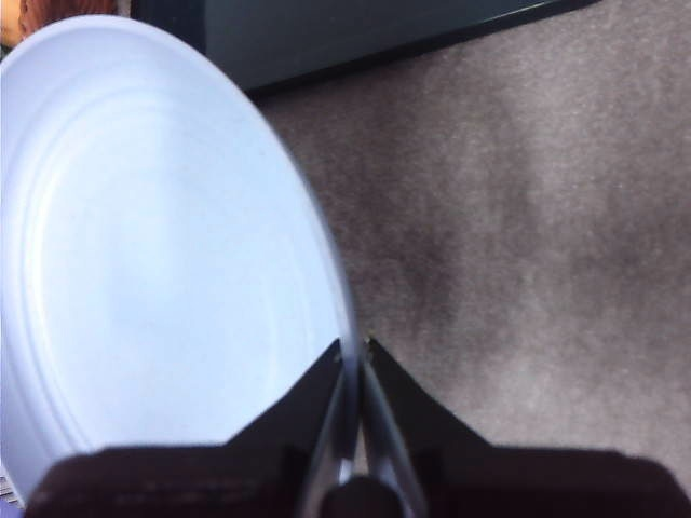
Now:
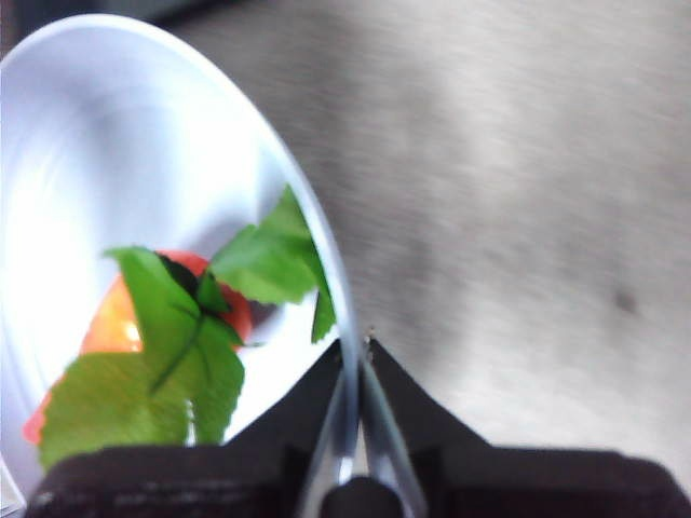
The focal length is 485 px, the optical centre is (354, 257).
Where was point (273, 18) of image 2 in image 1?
[376, 96]
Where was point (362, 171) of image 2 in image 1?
[449, 243]
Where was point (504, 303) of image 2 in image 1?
[585, 390]
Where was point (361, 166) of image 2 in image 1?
[448, 239]
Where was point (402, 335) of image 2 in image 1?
[476, 407]
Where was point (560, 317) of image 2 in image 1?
[643, 412]
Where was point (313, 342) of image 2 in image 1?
hidden
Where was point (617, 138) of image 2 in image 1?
out of view
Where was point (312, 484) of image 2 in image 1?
on the gripper
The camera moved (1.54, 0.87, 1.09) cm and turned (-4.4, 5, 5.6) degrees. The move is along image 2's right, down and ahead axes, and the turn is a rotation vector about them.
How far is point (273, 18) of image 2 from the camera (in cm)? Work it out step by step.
Match in image 1: (376, 96)
Lens distortion: small
Without the rotation = (376, 96) rotated by (4.4, -5, -5.6) degrees = (316, 54)
Parallax in x = 316 - 273 = 43 px
Pixels from centre = 316 - 354 = -38 px
Depth = (focal length * move right - pixels from centre * move ahead) / parallax = (485 * 1.54 - (-38) * 1.09) / 43 = (746.9 - (-41.42)) / 43 = 788.32 / 43 = 18.3 cm
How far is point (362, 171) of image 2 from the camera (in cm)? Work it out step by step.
Match in image 1: (449, 243)
Lens distortion: small
Without the rotation = (449, 243) rotated by (4.4, -5, -5.6) degrees = (403, 199)
Parallax in x = 403 - 362 = 41 px
Pixels from centre = 403 - 354 = 49 px
Depth = (focal length * move right - pixels from centre * move ahead) / parallax = (485 * 1.54 - 49 * 1.09) / 41 = (746.9 - 53.41) / 41 = 693.49 / 41 = 16.9 cm
